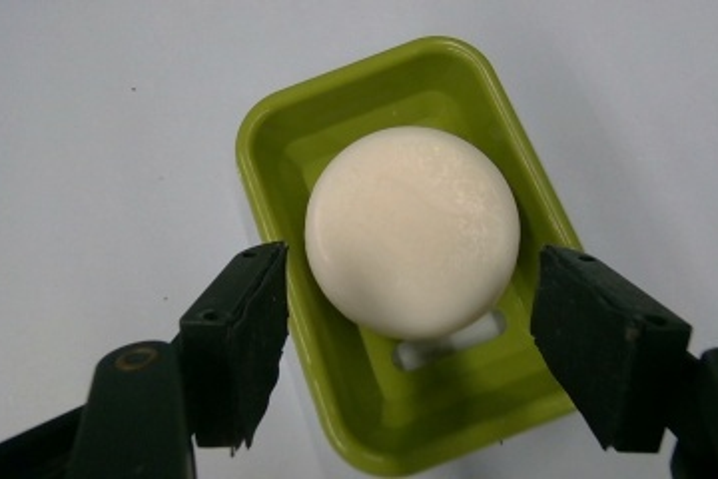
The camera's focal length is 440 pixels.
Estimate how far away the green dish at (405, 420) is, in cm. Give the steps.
Actual size ≈ 12.7 cm
Edge pixels: (360, 63), (487, 444)
Apparent size = √((487 − 360)² + (444 − 63)²) = 402 px
Depth = focal length × actual size / apparent size = 440 × 12.7 / 402 = 13.9 cm
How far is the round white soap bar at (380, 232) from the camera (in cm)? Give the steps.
Actual size ≈ 6.2 cm
Edge pixels: (306, 232), (519, 232)
Apparent size = 519 − 306 = 213 px
Depth = focal length × actual size / apparent size = 440 × 6.2 / 213 = 12.8 cm
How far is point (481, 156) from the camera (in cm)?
13.2
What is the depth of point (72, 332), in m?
0.173
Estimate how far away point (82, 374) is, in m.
0.169
